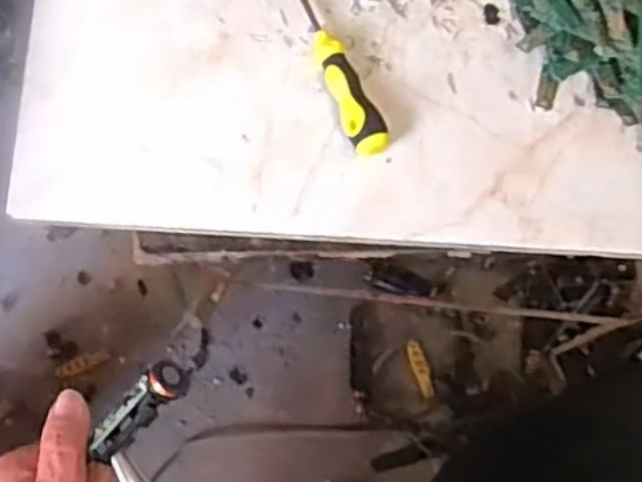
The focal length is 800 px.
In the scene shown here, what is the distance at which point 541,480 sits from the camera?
1.651ft

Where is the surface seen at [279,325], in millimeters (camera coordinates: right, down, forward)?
(-50, 92, 901)

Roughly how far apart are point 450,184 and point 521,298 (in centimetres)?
48.1

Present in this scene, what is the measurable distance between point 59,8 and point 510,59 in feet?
0.941

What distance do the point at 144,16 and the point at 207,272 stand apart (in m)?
0.435

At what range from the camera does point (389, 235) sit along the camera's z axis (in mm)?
484

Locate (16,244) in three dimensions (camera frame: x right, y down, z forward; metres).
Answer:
(-0.337, 0.005, 0.844)

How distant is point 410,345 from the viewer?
919 mm

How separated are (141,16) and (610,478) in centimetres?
38.0

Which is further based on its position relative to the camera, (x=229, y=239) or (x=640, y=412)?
(x=640, y=412)

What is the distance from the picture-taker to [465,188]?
50.1cm

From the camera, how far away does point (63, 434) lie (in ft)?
1.176

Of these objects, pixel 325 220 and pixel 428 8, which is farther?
pixel 428 8

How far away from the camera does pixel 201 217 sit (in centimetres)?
45.9

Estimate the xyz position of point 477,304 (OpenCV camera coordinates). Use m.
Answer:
(0.162, 0.066, 0.943)

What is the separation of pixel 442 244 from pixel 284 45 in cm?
15.4

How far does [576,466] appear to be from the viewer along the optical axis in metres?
0.503

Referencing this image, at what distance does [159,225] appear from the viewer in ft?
1.491

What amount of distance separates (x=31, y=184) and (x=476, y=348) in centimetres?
59.7

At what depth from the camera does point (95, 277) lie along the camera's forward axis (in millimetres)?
862
